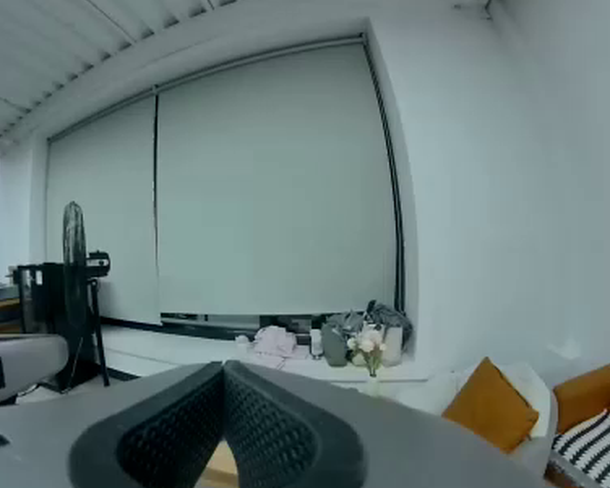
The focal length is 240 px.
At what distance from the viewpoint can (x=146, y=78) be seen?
1395 mm

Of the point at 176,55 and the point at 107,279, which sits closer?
the point at 176,55

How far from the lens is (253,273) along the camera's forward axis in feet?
4.854

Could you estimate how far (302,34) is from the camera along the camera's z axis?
4.381 feet

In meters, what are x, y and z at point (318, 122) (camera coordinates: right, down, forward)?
(0.110, -0.739, 1.458)

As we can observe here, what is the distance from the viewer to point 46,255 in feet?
5.260

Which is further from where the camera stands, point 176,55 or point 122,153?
point 122,153

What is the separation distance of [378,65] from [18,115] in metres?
3.503

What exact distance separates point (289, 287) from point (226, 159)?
2.983 feet

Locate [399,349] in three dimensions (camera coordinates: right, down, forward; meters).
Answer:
(0.512, 0.534, 1.248)

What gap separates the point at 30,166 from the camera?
1424 mm

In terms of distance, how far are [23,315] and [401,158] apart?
271.7cm

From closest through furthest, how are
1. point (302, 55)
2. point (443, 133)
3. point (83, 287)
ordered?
point (83, 287) < point (443, 133) < point (302, 55)

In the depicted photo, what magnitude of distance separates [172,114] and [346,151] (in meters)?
1.254

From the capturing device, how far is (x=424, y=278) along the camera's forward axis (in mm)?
1233

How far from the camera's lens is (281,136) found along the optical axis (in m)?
1.467

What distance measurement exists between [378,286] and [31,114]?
3.566 metres

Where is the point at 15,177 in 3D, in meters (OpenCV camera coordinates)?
(-3.069, -0.811, 1.438)

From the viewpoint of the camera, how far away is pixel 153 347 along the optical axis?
1.395m

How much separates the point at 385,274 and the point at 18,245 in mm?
3364

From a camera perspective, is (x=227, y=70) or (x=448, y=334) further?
(x=227, y=70)

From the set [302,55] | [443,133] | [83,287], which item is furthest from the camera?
[302,55]

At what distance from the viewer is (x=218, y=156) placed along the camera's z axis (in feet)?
4.865
